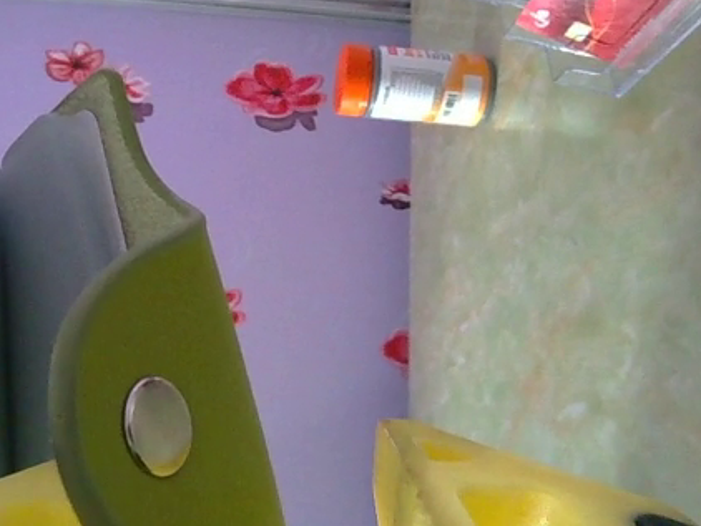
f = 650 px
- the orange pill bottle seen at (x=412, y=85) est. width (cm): 5.2
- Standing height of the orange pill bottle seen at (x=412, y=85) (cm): 10.6
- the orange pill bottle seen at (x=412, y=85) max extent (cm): 11.2
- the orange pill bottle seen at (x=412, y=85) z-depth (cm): 45.4
